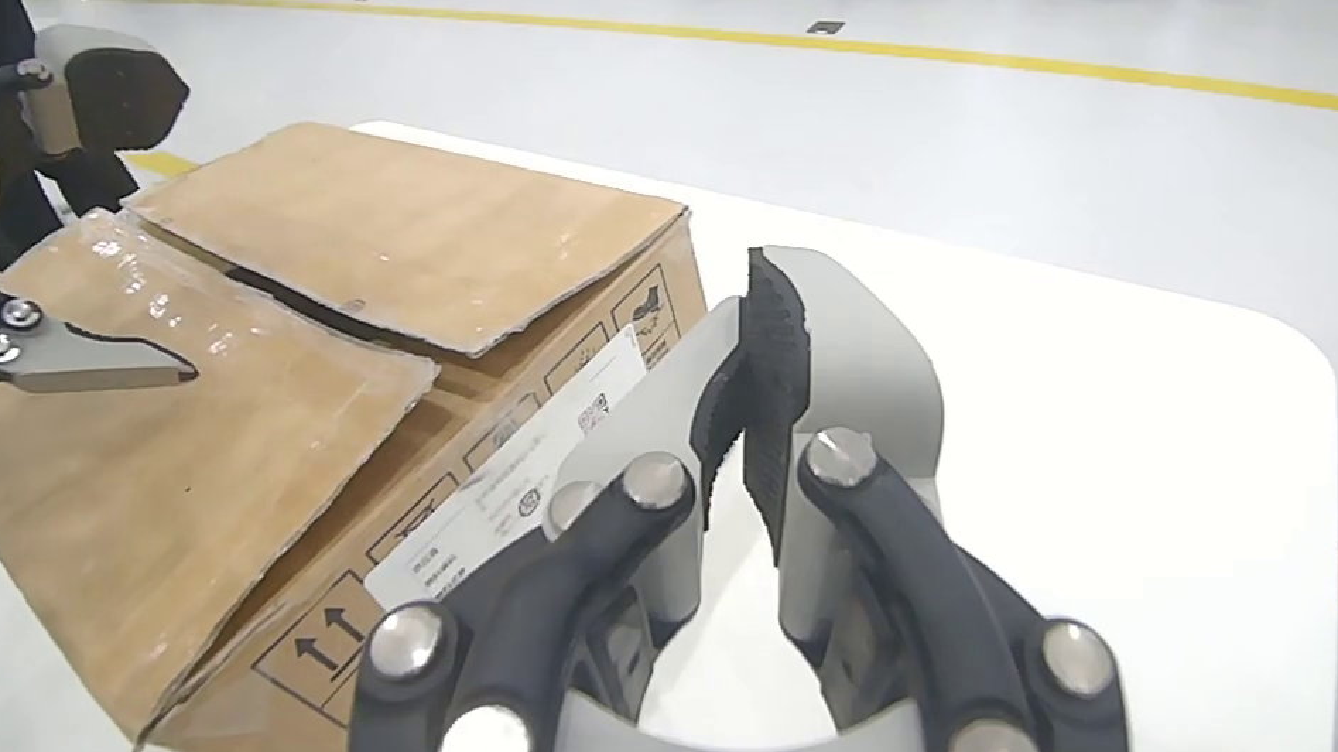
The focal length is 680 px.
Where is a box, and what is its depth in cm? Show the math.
Position in the image: (376, 310)
Edges: (79, 675), (452, 155)
Span in the image = √((452 − 79)² + (675 − 155)²) = 640 px
True span ≈ 24.9 cm
Distance = focal length × true span / span in the image = 680 × 24.9 / 640 = 26.5 cm
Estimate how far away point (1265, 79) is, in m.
1.85
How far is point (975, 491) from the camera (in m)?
0.35
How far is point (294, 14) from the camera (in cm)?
350.9
